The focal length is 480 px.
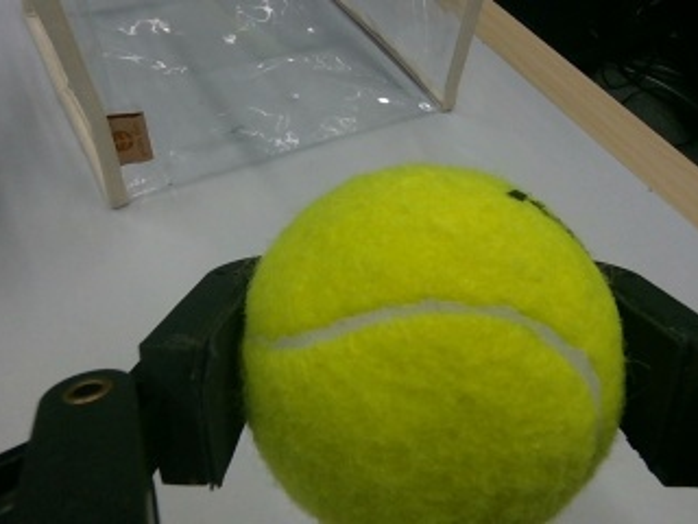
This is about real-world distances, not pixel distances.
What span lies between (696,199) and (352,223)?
1.355ft

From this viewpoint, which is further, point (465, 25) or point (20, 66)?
point (20, 66)

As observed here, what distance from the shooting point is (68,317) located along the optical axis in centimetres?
24.1

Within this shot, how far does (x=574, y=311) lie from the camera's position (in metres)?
0.062

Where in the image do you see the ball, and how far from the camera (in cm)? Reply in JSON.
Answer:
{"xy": [430, 348], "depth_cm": 5.9}

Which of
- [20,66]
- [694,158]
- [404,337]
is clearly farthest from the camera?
[694,158]

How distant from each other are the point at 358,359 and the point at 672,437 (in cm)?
5.0

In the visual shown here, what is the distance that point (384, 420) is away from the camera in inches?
2.38

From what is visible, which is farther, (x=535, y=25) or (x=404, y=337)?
(x=535, y=25)

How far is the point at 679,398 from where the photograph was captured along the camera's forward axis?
0.067 m

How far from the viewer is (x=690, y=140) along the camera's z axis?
141.8 cm

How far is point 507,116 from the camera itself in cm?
37.0

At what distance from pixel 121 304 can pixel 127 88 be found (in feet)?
0.579

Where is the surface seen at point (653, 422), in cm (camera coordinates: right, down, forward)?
(4.8, 2.5, 7.2)

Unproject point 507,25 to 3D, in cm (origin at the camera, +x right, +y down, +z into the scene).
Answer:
(16.8, -25.1, 49.1)

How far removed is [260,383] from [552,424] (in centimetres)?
4.1

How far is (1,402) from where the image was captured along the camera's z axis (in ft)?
0.708

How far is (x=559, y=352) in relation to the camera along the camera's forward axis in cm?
6.0
